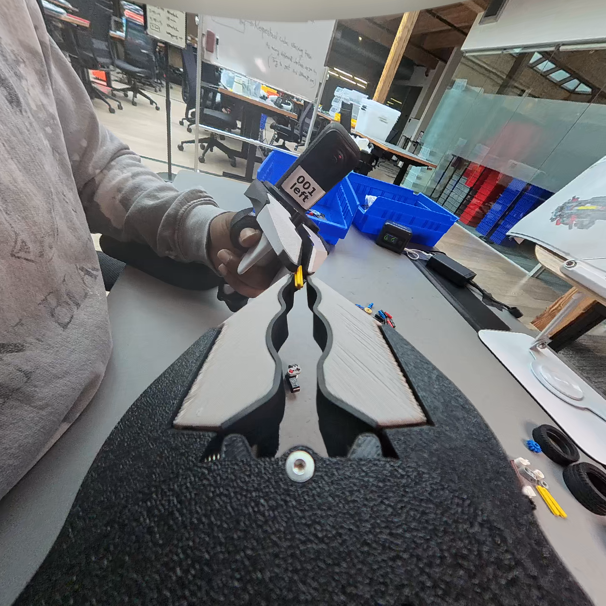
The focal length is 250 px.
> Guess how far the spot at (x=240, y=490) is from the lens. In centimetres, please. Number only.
4.8
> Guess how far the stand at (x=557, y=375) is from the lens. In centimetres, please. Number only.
41.7
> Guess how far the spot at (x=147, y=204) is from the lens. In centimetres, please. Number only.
30.3
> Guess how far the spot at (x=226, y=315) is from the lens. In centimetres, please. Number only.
32.3
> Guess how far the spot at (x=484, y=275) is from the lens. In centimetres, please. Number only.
286.3
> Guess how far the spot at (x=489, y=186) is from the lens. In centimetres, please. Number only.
434.1
